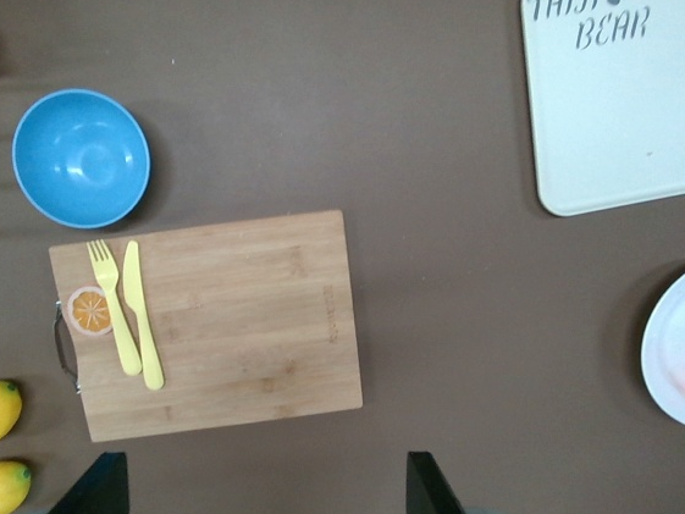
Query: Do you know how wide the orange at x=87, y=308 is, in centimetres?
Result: 5.0 centimetres
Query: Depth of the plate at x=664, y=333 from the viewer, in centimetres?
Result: 57.4 centimetres
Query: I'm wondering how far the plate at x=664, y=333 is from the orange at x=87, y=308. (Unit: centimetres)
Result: 69.0 centimetres
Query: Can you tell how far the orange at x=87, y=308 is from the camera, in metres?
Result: 0.534 metres
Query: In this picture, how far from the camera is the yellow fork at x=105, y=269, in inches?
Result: 20.7 inches
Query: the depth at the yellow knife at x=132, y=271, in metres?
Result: 0.530 metres
